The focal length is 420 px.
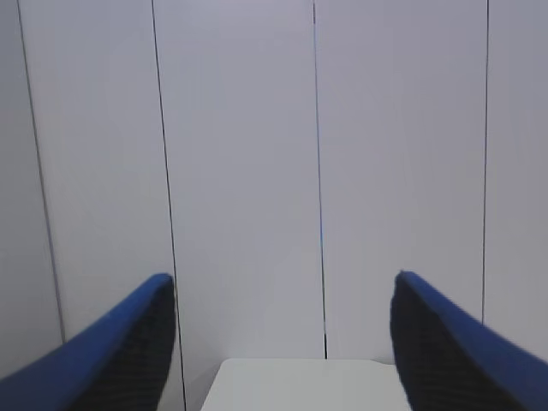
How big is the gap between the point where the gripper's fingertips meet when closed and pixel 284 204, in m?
0.96

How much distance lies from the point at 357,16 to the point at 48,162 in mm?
868

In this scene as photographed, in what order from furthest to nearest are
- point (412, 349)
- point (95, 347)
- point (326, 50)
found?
point (326, 50), point (412, 349), point (95, 347)

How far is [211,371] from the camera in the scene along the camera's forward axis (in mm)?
1185

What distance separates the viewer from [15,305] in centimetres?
102.6

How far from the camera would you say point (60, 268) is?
1.17 metres

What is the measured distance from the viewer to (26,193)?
1071 mm

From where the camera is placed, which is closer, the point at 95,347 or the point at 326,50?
the point at 95,347

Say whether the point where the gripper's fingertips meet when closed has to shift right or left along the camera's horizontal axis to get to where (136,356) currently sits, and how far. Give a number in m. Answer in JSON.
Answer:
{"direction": "left", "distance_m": 0.032}

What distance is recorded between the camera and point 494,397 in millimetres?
66

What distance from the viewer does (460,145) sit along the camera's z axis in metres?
1.02

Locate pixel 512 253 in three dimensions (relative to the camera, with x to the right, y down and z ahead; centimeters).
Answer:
(58.7, 15.3, 104.9)

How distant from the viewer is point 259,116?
104.9cm

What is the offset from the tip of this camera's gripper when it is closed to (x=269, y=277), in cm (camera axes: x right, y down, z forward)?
(-1.6, 19.7, 100.1)

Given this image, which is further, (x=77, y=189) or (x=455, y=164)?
(x=77, y=189)

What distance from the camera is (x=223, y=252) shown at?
1123mm

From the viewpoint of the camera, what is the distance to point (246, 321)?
45.33 inches

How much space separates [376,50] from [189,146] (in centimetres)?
51.4

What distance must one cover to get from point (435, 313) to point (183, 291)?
112.8cm

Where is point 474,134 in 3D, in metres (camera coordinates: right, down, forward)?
(0.477, -0.137, 1.011)

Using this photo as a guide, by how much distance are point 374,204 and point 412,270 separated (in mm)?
197

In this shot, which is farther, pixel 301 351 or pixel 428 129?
pixel 301 351

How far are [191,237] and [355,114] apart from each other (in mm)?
532

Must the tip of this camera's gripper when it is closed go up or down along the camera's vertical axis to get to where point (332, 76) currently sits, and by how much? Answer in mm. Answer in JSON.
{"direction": "up", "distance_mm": 310}

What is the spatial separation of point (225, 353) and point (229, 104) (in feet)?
2.22

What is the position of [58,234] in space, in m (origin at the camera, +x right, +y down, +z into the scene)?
(-0.587, 0.114, 1.154)

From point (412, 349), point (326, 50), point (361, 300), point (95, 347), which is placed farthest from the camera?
point (361, 300)
